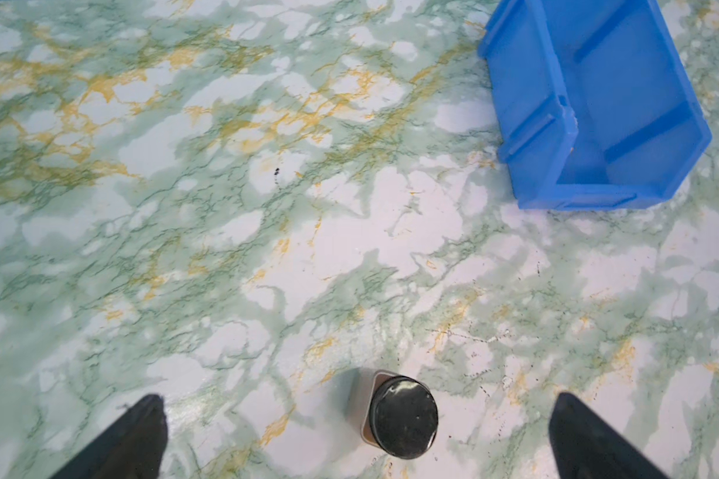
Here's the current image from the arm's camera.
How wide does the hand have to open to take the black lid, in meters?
about 0.044 m

